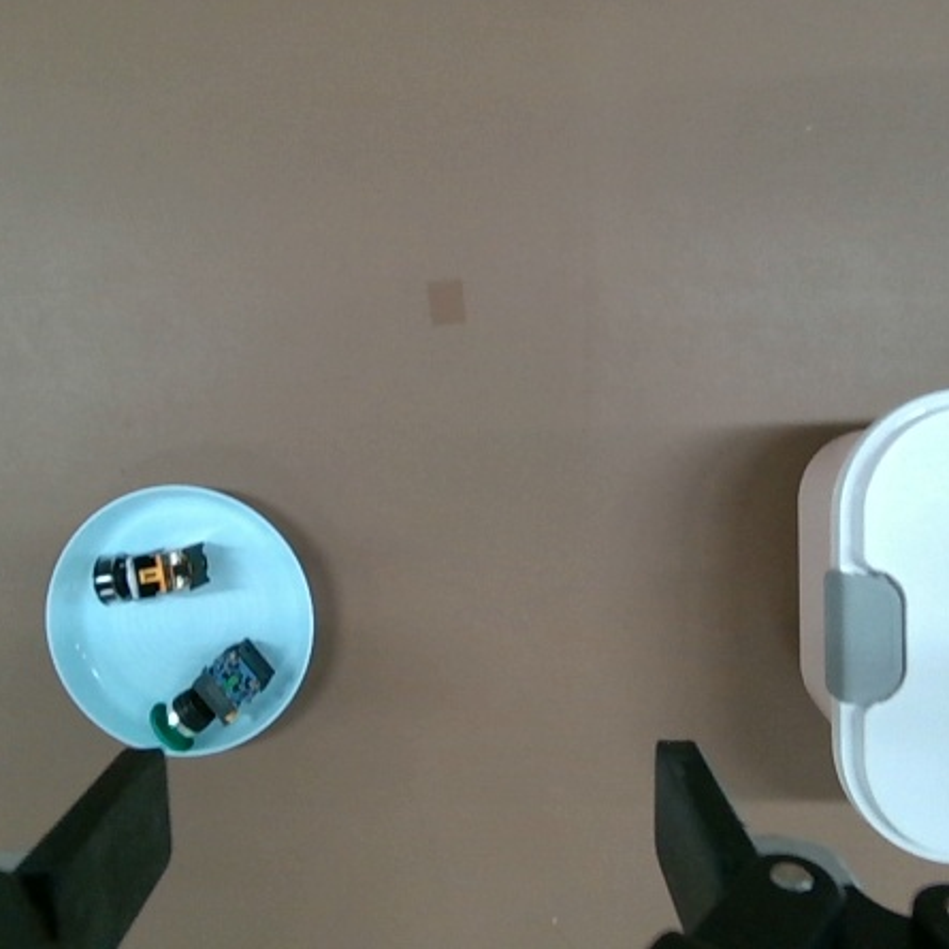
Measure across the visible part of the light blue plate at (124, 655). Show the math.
True span ~ 18.3 cm
Edges: (47, 621), (312, 621)
Span in the image = 312 - 47 = 265 px
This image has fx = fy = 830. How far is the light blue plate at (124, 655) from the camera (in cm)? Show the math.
Depth = focal length * true span / span in the image = 830 * 18.3 / 265 = 57.3 cm
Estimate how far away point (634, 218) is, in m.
0.55
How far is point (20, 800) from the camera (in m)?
0.59
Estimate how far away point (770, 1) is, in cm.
53.8
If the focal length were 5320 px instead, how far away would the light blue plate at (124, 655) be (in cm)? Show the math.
Depth = focal length * true span / span in the image = 5320 * 18.3 / 265 = 367.4 cm
